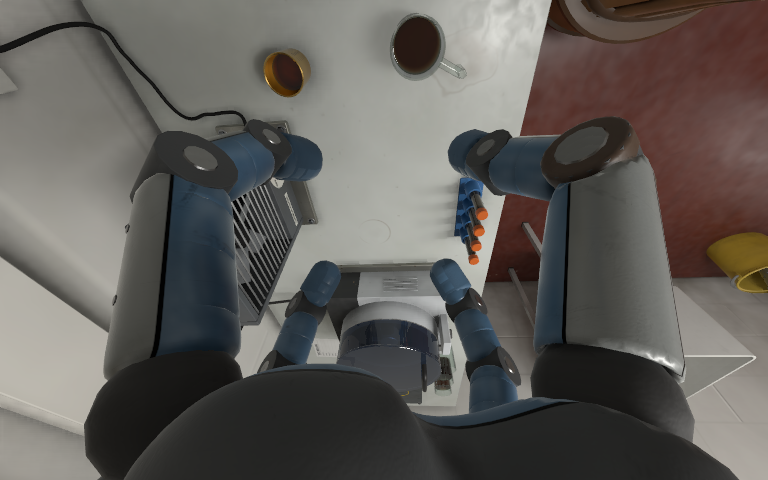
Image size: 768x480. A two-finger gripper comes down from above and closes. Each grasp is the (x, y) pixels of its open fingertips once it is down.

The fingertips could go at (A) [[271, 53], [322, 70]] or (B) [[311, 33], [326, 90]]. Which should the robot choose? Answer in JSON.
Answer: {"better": "A", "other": "misses"}

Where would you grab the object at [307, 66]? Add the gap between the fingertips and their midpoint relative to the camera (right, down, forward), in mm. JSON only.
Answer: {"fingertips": [[293, 68], [314, 56]], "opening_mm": 39, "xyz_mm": [-124, -274, 429]}

